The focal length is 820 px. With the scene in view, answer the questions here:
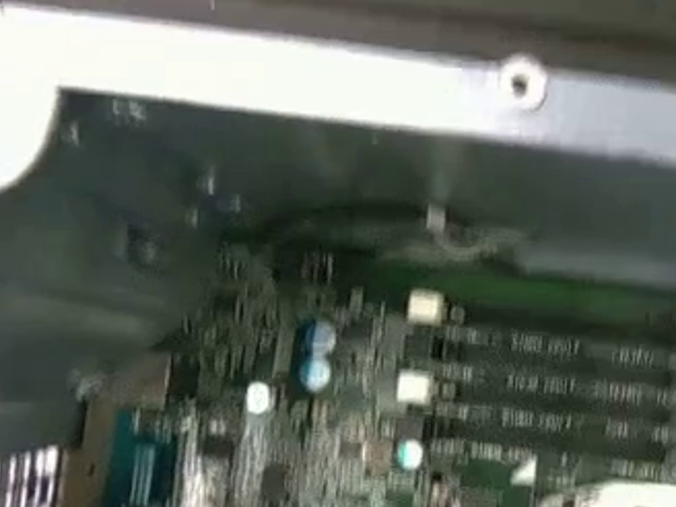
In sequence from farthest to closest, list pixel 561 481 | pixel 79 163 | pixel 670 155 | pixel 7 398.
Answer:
1. pixel 561 481
2. pixel 7 398
3. pixel 79 163
4. pixel 670 155

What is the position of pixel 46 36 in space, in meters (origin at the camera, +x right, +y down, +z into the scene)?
(-0.026, -0.020, 0.080)

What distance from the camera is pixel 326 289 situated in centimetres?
22.6

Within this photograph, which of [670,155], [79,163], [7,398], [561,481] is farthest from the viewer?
[561,481]

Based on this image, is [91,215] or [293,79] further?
[91,215]

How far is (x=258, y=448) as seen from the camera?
222 mm

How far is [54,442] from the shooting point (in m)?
0.186

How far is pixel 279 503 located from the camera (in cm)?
21.9

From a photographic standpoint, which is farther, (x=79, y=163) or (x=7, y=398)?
(x=7, y=398)

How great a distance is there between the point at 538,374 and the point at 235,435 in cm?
8.3

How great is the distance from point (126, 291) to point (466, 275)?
0.103 meters

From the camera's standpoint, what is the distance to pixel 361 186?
0.161 meters

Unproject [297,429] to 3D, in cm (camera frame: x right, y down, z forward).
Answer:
(-1.0, 4.8, 22.2)

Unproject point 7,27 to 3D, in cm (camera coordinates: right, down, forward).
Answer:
(-3.0, -2.0, 8.0)

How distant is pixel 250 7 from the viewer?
78 mm

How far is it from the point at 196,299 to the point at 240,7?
11.1 cm

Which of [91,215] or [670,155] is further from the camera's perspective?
[91,215]

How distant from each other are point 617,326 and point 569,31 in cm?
15.6

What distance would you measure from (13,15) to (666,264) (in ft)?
0.564

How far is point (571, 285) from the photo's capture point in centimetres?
21.8

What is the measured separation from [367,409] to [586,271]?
0.070 meters

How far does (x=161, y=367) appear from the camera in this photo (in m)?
0.202

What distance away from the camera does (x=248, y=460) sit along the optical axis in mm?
222
